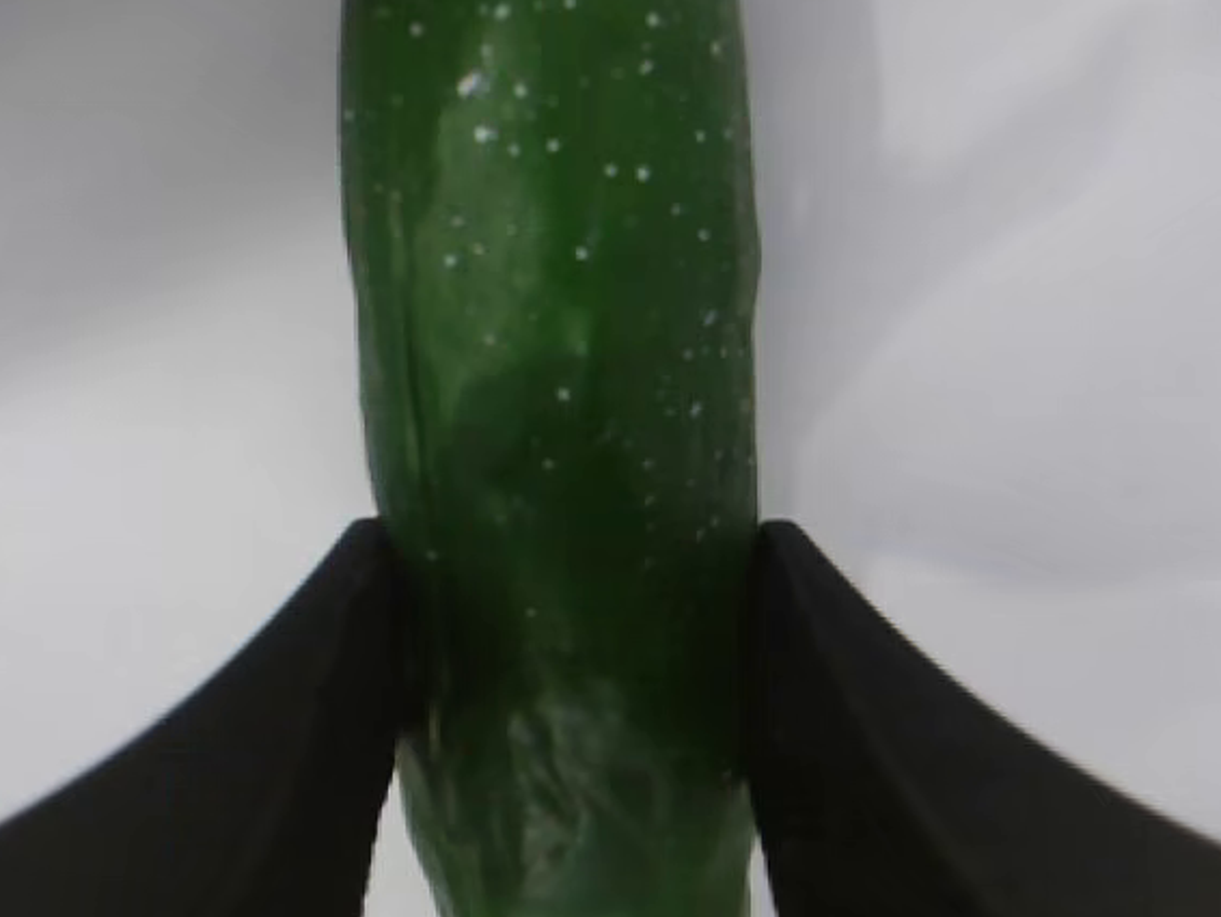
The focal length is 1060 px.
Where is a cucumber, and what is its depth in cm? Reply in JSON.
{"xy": [549, 171], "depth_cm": 9.4}
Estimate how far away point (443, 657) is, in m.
0.11
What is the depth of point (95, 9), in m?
0.13
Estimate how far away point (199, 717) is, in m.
0.08
